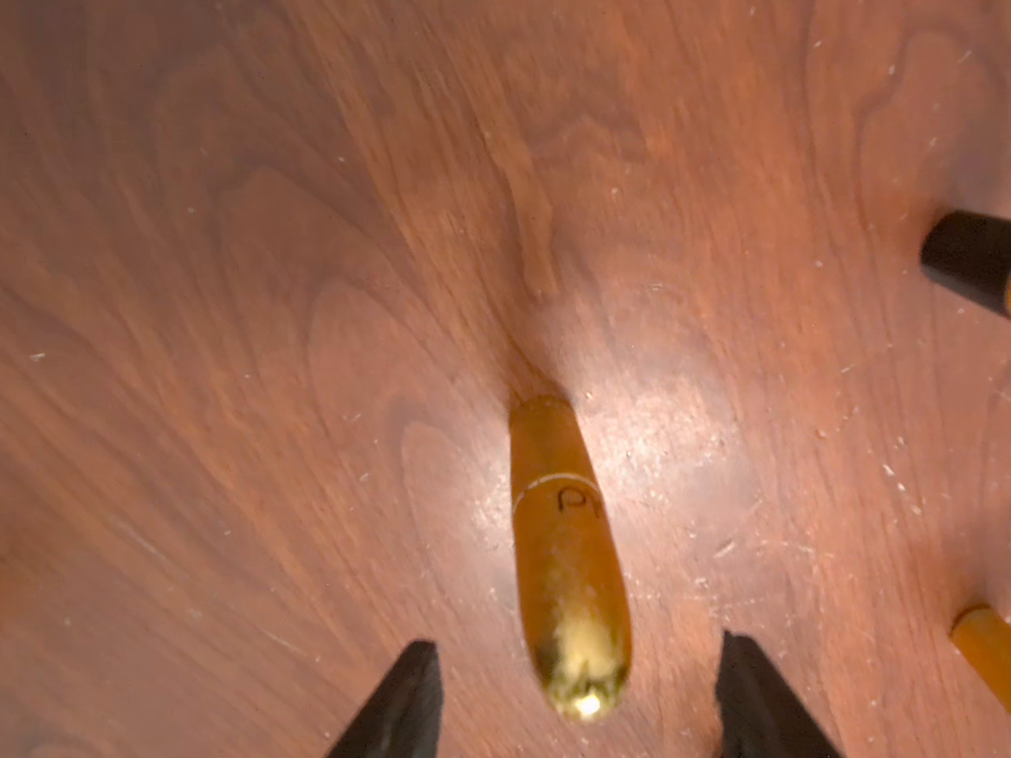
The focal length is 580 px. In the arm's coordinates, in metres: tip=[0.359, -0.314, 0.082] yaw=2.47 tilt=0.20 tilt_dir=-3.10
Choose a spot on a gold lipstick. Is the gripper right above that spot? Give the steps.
Gold lipstick: pixel (567, 559)
Going straight down, the gripper lands at: (586, 657)
Offset right in the image: about -0.002 m
Offset up in the image: about 0.010 m
Image right, in the arm's axes = (cos(yaw), sin(yaw)) = (cos(2.47), sin(2.47)) = (-0.783, 0.622)
Image up, in the arm's axes = (-sin(yaw), cos(yaw)) = (-0.622, -0.783)
Move = offset right * image right + offset up * image up = -0.002 * (-0.783, 0.622) + 0.010 * (-0.622, -0.783) = (-0.005, -0.009) m
Goal = tip + move = (0.359, -0.314) + (-0.005, -0.009) = (0.354, -0.323) m
Length of the move = sqrt((-0.005)^2 + (-0.009)^2) = 0.010 m
Lined up (within 0.02 m)? 0.010 < 0.02, so yes
